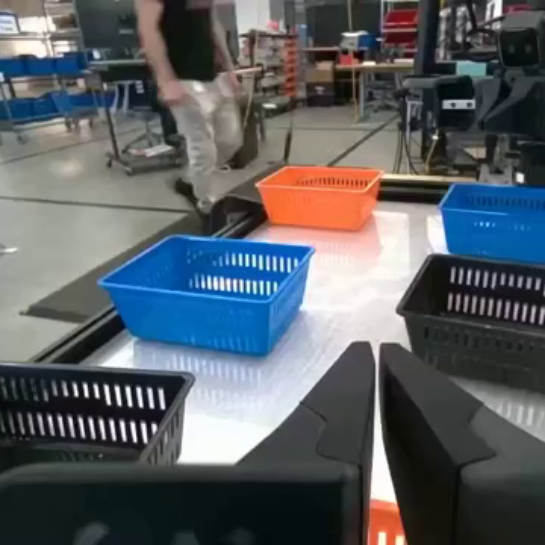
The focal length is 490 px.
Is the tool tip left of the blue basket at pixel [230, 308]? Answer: No
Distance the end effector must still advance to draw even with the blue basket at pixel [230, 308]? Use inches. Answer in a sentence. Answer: Looking down the gripper's axis, the fingertips are behind the blue basket at pixel [230, 308] by 12.4in.
